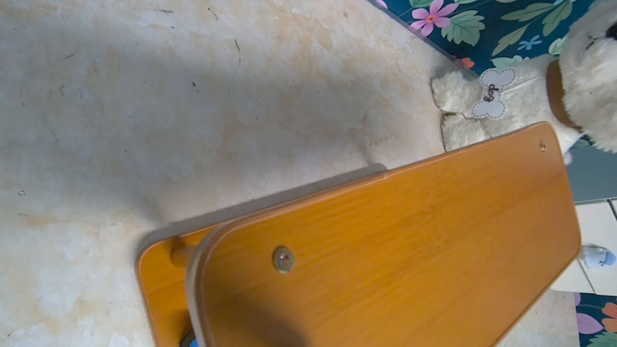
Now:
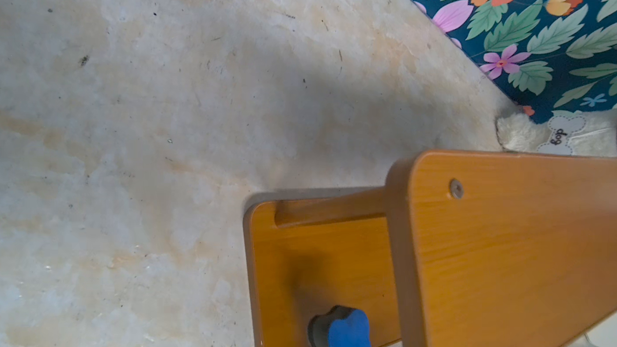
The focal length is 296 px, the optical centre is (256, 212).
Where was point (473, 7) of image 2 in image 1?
out of view
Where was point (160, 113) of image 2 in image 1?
[3, 162]
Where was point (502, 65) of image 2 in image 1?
[432, 20]
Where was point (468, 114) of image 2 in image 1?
[399, 82]
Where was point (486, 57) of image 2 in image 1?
[415, 14]
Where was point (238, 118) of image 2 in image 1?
[111, 145]
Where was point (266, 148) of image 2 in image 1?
[154, 173]
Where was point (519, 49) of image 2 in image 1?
[446, 1]
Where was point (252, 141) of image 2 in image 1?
[134, 169]
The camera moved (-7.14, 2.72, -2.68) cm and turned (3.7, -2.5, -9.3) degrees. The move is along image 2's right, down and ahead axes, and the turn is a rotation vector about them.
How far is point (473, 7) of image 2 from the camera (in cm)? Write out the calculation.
Match in image 1: out of view, so can't triangulate
Depth by eye ~ 40.1 cm
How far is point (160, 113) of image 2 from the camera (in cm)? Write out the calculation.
Match in image 1: (3, 162)
Lens distortion: small
Without the rotation = (3, 162) rotated by (-3.7, 2.5, 9.3) degrees = (37, 146)
Disparity in x = 37 - 160 = -123 px
Pixels from centre = 37 - 256 = -219 px
Depth = (focal length * move right - pixels from centre * move ahead) / disparity = (296 * (-7.14) - (-219) * (-2.68)) / (-123) = (-2113.44 - 586.92) / (-123) = -2700.36 / (-123) = 22.0 cm
